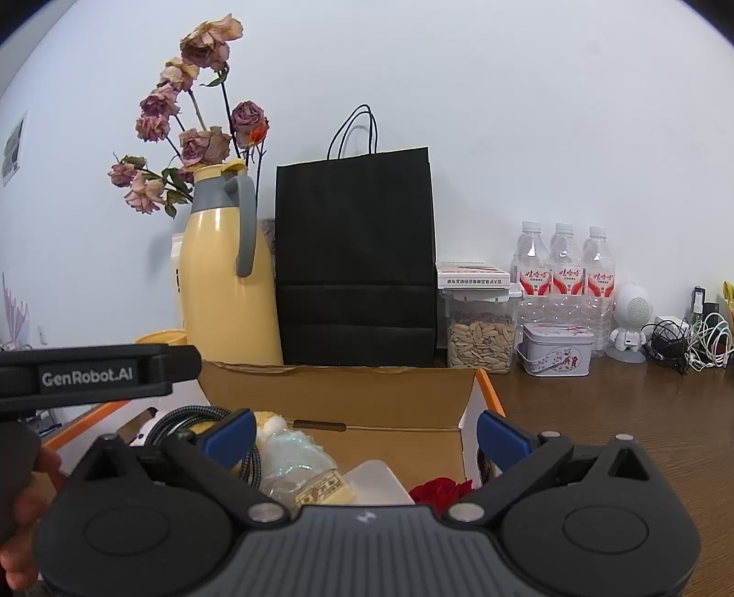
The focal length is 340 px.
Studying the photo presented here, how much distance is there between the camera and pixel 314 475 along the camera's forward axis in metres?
0.196

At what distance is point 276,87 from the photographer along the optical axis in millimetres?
548

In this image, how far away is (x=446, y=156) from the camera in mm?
525

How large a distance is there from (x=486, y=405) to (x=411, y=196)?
314mm

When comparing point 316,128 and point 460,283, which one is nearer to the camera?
point 460,283

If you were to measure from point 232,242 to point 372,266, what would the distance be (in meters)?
0.203

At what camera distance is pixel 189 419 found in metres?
0.215

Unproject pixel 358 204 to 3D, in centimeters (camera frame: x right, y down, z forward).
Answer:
(-1.3, -18.8, 47.8)

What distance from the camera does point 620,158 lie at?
0.438 m

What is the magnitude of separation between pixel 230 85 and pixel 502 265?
2.265 feet

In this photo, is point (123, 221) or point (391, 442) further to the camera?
point (123, 221)

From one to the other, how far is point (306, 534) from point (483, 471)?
20.5 cm

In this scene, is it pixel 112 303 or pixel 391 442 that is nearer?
pixel 391 442

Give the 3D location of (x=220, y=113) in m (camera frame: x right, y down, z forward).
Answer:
(-0.325, -0.482, 0.588)

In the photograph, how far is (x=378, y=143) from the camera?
21.42 inches

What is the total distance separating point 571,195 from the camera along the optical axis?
48.7cm

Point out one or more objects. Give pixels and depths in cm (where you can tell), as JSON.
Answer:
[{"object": "cable", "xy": [184, 418]}, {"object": "white lid", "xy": [376, 482], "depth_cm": 18.4}, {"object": "red rose", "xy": [441, 489], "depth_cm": 19.7}, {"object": "seed jar", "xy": [480, 331], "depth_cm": 46.1}, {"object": "tin", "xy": [558, 349], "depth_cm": 43.4}, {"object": "box", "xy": [340, 391], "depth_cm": 33.8}]

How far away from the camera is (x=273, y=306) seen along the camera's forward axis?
18.34 inches
